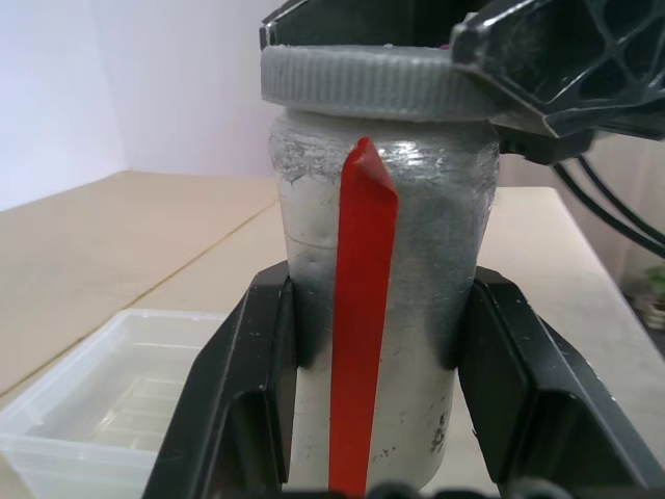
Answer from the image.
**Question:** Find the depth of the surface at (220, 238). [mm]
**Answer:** Approximately 509 mm.

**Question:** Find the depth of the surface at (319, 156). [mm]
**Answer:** Approximately 66 mm.

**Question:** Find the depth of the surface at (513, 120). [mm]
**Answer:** Approximately 67 mm.

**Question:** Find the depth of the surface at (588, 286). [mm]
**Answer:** Approximately 377 mm.

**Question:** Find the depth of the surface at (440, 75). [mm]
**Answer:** Approximately 58 mm.

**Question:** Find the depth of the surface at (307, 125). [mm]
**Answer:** Approximately 68 mm.

